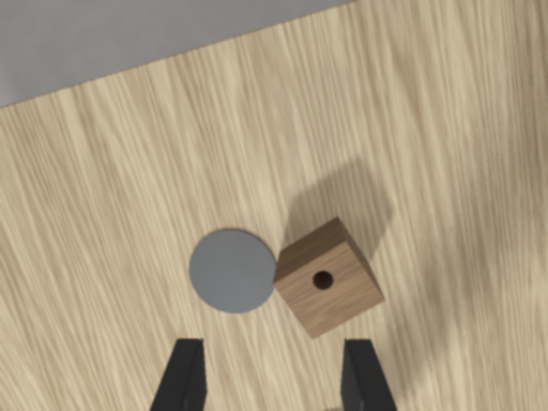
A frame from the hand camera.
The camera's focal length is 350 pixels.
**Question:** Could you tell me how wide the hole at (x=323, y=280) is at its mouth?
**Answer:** About 1.7 cm

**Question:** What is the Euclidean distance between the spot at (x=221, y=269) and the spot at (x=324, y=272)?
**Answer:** About 11.1 cm

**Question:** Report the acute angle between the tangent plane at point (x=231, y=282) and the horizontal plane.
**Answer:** About 0°

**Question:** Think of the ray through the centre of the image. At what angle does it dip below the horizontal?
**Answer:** About 76°

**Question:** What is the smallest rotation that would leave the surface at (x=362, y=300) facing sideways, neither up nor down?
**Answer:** About 90°

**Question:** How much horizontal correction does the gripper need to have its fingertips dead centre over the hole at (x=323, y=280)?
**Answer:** About 4.6 cm

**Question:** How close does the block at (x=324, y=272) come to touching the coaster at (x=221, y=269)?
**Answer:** About 0.8 cm

